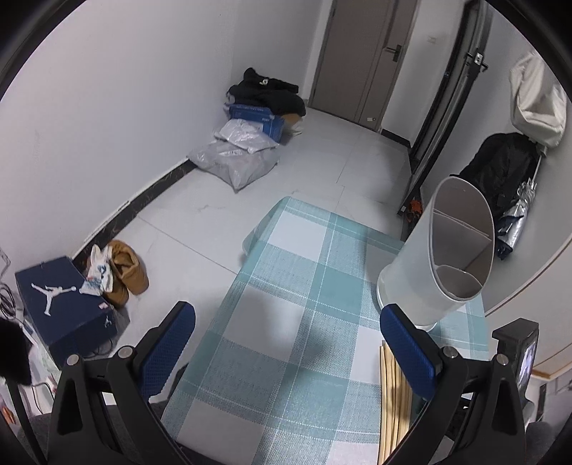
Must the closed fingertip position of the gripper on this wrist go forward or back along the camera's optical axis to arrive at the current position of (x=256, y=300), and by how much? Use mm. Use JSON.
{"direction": "forward", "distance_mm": 120}

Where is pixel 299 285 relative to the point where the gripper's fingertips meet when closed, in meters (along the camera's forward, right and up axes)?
(0.144, 0.018, -0.018)

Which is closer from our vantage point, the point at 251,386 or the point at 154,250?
the point at 251,386

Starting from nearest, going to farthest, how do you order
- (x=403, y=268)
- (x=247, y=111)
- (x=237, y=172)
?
(x=403, y=268)
(x=237, y=172)
(x=247, y=111)

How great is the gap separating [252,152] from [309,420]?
3.603 feet

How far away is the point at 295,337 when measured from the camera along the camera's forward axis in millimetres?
230

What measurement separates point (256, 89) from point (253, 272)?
1.12 metres

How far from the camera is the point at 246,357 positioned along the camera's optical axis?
0.20 meters

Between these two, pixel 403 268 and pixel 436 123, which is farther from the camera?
pixel 436 123

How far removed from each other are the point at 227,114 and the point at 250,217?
71.3 centimetres

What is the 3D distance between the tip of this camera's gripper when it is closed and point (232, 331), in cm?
12.2

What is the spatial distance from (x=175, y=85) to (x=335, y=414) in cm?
112.5

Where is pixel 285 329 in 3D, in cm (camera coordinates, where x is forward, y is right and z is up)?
(23.5, 0.0, -9.5)

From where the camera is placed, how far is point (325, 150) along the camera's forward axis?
149.2 cm

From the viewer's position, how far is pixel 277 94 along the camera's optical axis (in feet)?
3.30

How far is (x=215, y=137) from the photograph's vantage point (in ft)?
3.69

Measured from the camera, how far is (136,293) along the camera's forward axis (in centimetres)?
60.7

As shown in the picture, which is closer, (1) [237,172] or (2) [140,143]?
(2) [140,143]

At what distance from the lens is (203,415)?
0.509 feet

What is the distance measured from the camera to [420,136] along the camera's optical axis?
169.4cm

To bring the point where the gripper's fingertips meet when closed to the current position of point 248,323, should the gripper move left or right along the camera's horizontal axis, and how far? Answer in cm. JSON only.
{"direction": "left", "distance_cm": 4.0}

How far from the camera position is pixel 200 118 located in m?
0.95

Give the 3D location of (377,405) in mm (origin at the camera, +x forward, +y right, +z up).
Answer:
(185, 105, -184)

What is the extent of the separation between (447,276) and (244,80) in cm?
137.1

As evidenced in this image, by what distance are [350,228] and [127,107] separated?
85.3 cm

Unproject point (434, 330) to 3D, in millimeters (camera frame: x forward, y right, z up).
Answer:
(256, 223, -129)

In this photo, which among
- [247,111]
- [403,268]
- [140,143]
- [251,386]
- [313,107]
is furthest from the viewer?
[313,107]
